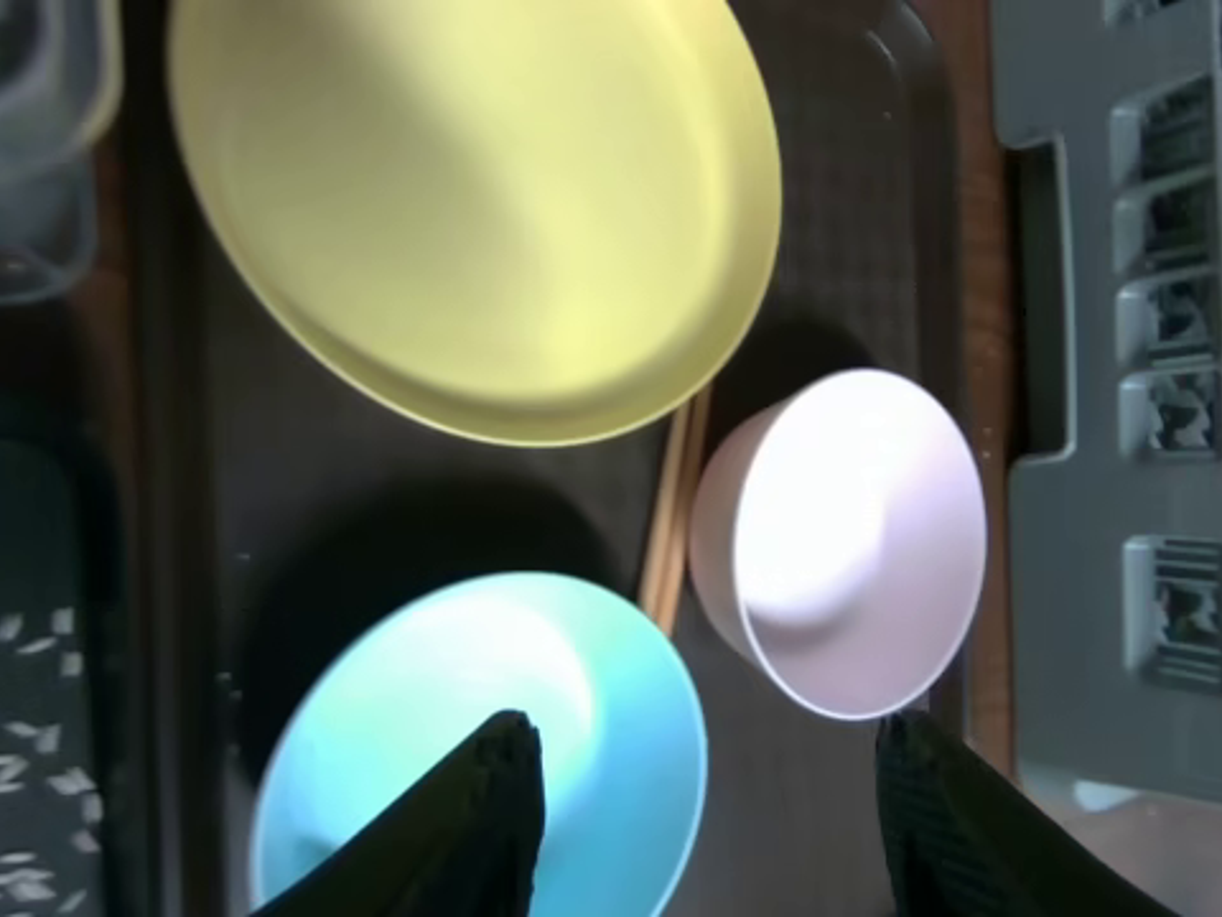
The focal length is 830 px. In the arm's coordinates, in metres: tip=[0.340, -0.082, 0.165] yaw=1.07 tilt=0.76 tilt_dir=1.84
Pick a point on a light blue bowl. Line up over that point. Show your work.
Light blue bowl: pixel (520, 640)
Going straight down, the gripper lands at: (401, 616)
Gap right in the picture ≈ 0.046 m
Gap up in the picture ≈ -0.015 m
Picture right, in the arm's axes = (cos(yaw), sin(yaw)) = (cos(1.07), sin(1.07)) = (0.480, 0.877)
Picture up, in the arm's axes = (-sin(yaw), cos(yaw)) = (-0.877, 0.480)
Move = gap right × picture right + gap up × picture up = 0.046 × (0.480, 0.877) + (-0.015) × (-0.877, 0.480) = (0.035, 0.033) m
Goal = tip + move = (0.340, -0.082) + (0.035, 0.033) = (0.375, -0.049) m
Length of the move = √(0.035² + 0.033²) = 0.048 m
Already lined up (within 0.02 m)? 0.048 ≥ 0.02, so no
